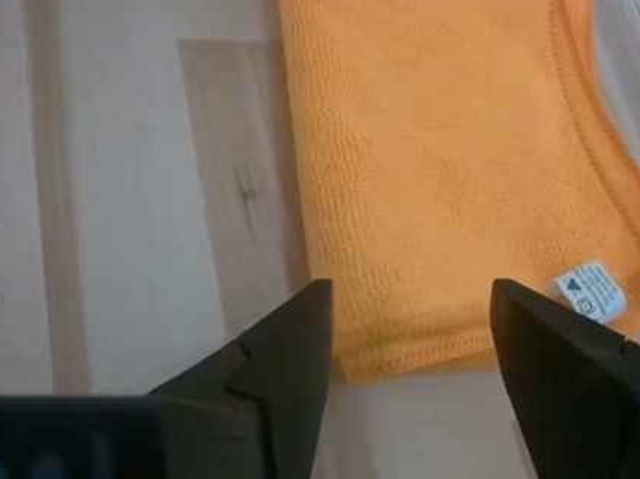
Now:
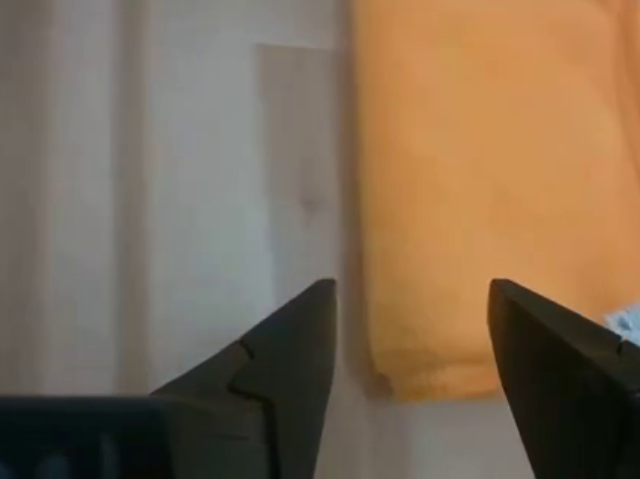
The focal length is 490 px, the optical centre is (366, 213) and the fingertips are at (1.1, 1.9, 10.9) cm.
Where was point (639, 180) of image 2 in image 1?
[582, 144]
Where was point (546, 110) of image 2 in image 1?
[484, 82]
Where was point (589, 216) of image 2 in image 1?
[534, 182]
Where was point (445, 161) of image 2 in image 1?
[383, 141]
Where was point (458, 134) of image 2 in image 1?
[395, 113]
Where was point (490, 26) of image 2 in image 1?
[421, 4]
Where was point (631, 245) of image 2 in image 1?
[578, 205]
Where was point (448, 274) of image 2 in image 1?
[393, 251]
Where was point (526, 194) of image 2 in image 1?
[469, 166]
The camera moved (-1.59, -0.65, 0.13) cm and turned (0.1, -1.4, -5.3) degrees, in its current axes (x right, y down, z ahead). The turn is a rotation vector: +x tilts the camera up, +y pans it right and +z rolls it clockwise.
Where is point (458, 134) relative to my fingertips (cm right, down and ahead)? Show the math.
Same point in image 1: (395, 113)
Lens distortion: small
With the camera's turn undone = (395, 113) rotated by (-0.1, 1.4, 5.3) degrees = (416, 117)
Shift in x = 416 - 458 = -42 px
Pixels from centre = 416 - 366 = 50 px
Depth = (focal length * move right - pixels from centre * move ahead) / shift = (490 * (-1.59) - 50 * 0.13) / (-42) = (-779.1 - 6.5) / (-42) = -785.6 / (-42) = 18.7 cm
Right of the camera = (x - centre x) * depth / focal length = (458 - 366) * 18.7 / 490 = 3.5 cm
Down from the camera = (y - centre y) * depth / focal length = (134 - 213) * 18.7 / 490 = -3.0 cm
From the fingertips = (right, down, depth) - fingertips = (3.5, -3.0, 18.7) - (1.1, 1.9, 10.9) = (2.4, -4.9, 7.8) cm
Is that point where the fingertips would close? no
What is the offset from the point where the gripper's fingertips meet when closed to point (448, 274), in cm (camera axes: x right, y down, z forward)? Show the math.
Same point in image 1: (393, 251)
Lens distortion: small
With the camera's turn undone = (393, 251) rotated by (-0.1, 1.4, 5.3) degrees = (401, 255)
Shift in x = 401 - 448 = -47 px
Pixels from centre = 401 - 366 = 35 px
Depth = (focal length * move right - pixels from centre * move ahead) / shift = (490 * (-1.59) - 35 * 0.13) / (-47) = (-779.1 - 4.55) / (-47) = -783.65 / (-47) = 16.7 cm
Right of the camera = (x - centre x) * depth / focal length = (448 - 366) * 16.7 / 490 = 2.8 cm
Down from the camera = (y - centre y) * depth / focal length = (274 - 213) * 16.7 / 490 = 2.1 cm
From the fingertips = (right, down, depth) - fingertips = (2.8, 2.1, 16.7) - (1.1, 1.9, 10.9) = (1.7, 0.2, 5.8) cm
Is that point where the fingertips would close? no
